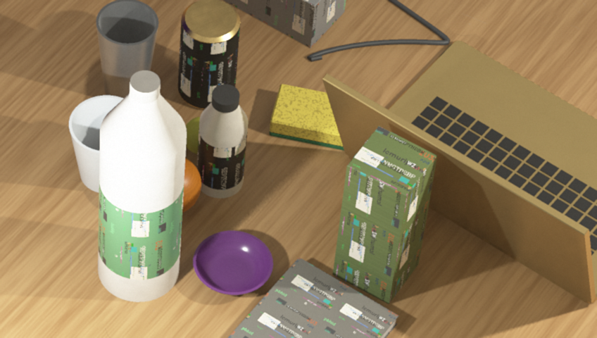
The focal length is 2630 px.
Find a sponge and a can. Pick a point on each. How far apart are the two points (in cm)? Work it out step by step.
Sponge: pixel (304, 117), depth ~ 297.3 cm
Can: pixel (207, 50), depth ~ 292.3 cm
Gap across the image ~ 13.1 cm
Depth gap = 297.3 - 292.3 = 5.0 cm
Total distance = sqrt(gap across the image**2 + depth gap**2) = sqrt(13.1**2 + 5.0**2) = 14.0 cm
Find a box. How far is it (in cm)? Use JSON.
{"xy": [384, 214], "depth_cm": 274.4}
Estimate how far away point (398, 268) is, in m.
2.815
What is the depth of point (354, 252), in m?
2.819
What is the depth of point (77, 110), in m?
2.883
